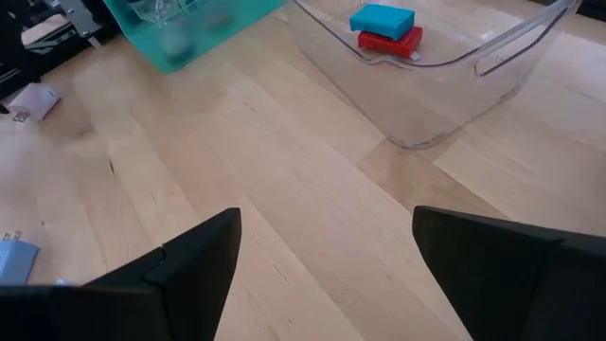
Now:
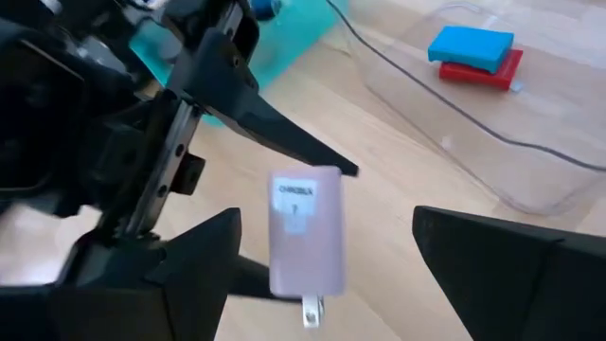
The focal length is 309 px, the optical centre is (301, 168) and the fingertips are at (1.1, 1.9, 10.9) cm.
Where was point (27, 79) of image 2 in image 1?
out of view
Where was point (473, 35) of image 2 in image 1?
[384, 10]
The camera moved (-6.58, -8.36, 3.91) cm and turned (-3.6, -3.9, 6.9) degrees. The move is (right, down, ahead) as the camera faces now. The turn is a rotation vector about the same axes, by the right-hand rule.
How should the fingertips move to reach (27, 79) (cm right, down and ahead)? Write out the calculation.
Match in image 1: out of view, so can't triangulate
Depth ≈ 9.5 cm
Right of the camera = (x − centre x) × depth / focal length = (27 − 301) × 9.5 / 309 = -8.4 cm
Down from the camera = (y − centre y) × depth / focal length = (79 − 168) × 9.5 / 309 = -2.7 cm
From the fingertips = (right, down, depth) − fingertips = (-8.4, -2.7, 9.5) − (1.1, 1.9, 10.9) = (-9.5, -4.6, -1.4) cm
Would the fingertips close on that exact spot? no
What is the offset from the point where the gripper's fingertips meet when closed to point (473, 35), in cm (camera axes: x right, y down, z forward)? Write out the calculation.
Match in image 1: (384, 10)
Lens distortion: small
With the camera's turn undone = (384, 10) rotated by (3.6, 3.9, -6.9) degrees = (388, -29)
Disparity in x = 388 − 473 = -85 px
Pixels from centre = 388 − 301 = 87 px
Depth = (focal length × move right − pixels from centre × move ahead) / disparity = (309 × (-6.58) − 87 × 3.91) / (-85) = (-2033.22 − 340.17) / (-85) = -2373.39 / (-85) = 27.9 cm
Right of the camera ≈ 15.8 cm
Down from the camera ≈ -12.2 cm
From the fingertips = (right, down, depth) − fingertips = (15.8, -12.2, 27.9) − (1.1, 1.9, 10.9) = (14.7, -14.1, 17.0) cm
Would the fingertips close on that exact spot? no
